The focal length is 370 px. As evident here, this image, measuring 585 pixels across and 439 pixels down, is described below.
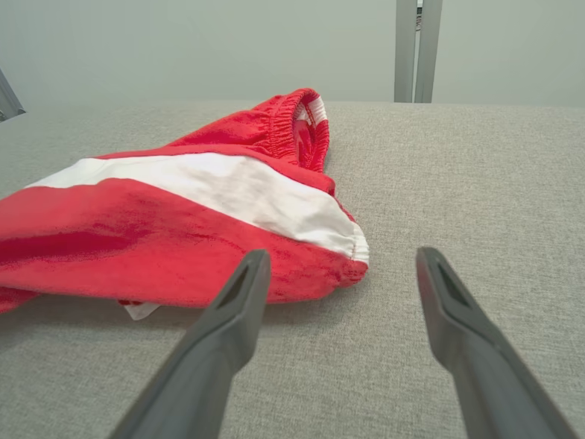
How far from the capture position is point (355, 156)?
0.321 m

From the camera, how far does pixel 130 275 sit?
0.205m

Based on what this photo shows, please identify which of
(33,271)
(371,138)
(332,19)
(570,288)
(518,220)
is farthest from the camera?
(332,19)

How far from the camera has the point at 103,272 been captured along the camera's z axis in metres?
0.207

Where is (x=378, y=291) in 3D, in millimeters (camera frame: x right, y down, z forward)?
(49, 41, 207)

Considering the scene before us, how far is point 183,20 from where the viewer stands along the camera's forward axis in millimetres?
759

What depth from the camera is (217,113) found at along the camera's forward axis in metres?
0.451

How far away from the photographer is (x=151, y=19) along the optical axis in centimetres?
77.8

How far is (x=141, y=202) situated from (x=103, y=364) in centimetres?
9.1

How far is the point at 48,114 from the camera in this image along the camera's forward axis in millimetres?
547

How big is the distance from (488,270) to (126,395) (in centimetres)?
20.9

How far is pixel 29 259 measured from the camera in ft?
0.709

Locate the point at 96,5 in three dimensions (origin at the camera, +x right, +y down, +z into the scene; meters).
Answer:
(-0.401, -0.440, 0.793)

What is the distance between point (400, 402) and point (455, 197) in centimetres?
15.6

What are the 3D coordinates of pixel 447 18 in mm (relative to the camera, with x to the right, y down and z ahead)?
(267, -347, 616)

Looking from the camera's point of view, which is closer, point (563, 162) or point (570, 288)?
point (570, 288)

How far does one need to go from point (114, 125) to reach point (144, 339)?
0.327m

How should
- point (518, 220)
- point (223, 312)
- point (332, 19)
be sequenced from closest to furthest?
1. point (223, 312)
2. point (518, 220)
3. point (332, 19)

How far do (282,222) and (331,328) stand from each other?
0.063m

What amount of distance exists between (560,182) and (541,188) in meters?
0.019

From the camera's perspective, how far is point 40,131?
48.5cm

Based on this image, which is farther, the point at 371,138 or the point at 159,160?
the point at 371,138

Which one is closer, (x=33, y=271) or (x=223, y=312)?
(x=223, y=312)
